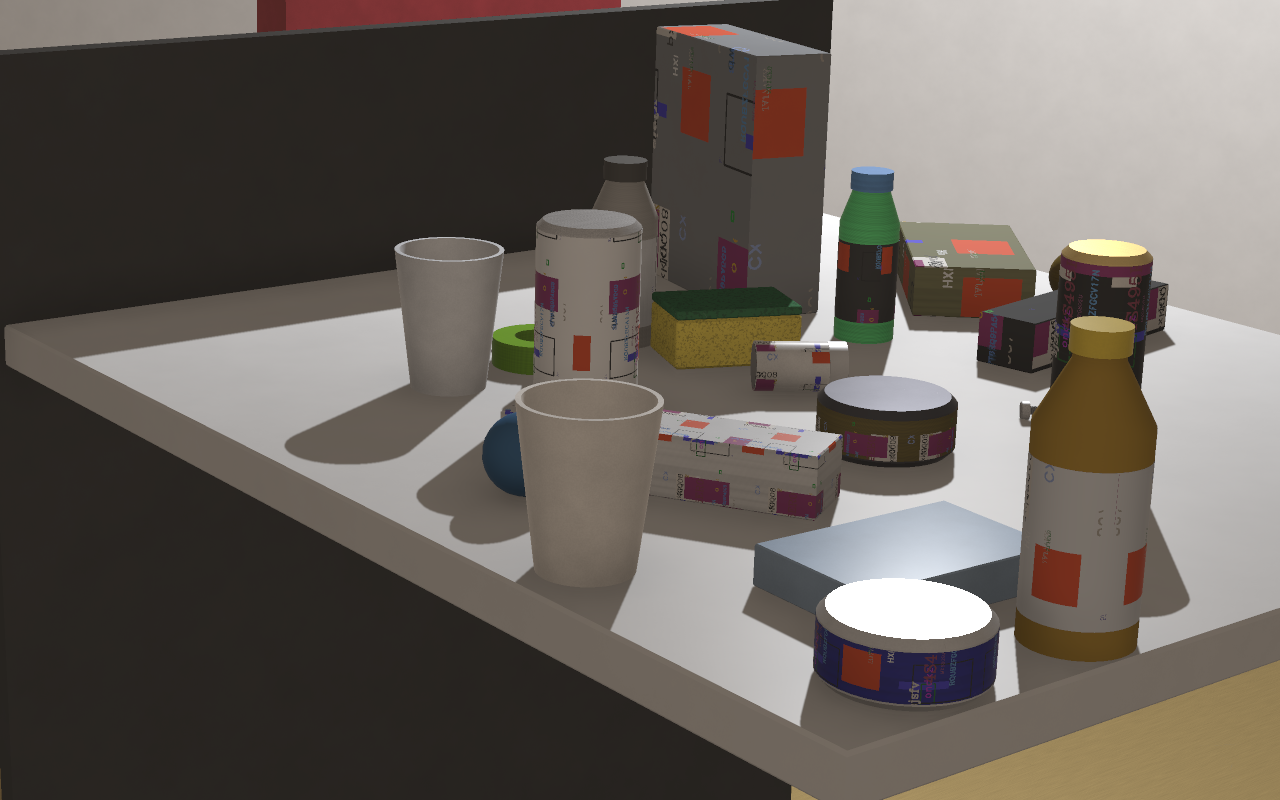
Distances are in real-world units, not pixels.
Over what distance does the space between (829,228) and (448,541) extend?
0.859m

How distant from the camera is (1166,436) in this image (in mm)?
1509

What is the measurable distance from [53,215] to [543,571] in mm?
617

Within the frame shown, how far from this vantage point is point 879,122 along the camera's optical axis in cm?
455.7

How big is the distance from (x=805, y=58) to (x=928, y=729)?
0.758 m

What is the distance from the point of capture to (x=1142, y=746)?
2777 millimetres

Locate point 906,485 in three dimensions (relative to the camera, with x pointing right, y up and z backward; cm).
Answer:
(15.5, -5.0, -139.8)

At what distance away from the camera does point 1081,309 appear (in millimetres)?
1397

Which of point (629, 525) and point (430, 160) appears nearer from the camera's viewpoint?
point (629, 525)

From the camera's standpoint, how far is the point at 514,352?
1.598 meters

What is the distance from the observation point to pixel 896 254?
169.6 cm

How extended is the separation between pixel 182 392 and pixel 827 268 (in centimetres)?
59.7

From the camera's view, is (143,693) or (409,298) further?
(143,693)

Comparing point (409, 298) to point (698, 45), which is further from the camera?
point (698, 45)

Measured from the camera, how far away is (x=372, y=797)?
1988 millimetres

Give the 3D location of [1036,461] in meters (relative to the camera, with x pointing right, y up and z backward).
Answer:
(0.188, -0.029, -1.141)

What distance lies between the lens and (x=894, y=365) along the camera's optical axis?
5.413 feet
